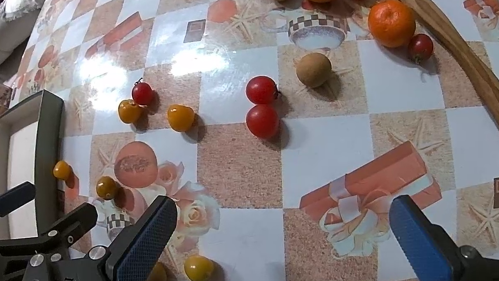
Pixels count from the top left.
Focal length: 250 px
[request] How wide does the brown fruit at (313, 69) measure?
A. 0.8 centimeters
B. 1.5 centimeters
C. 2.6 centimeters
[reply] C.
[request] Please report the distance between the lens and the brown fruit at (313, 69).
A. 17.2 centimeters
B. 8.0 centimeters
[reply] A.
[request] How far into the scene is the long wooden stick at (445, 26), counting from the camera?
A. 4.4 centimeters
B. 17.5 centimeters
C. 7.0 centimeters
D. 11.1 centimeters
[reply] B.
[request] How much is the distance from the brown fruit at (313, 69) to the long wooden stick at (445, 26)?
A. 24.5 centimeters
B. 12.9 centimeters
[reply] B.
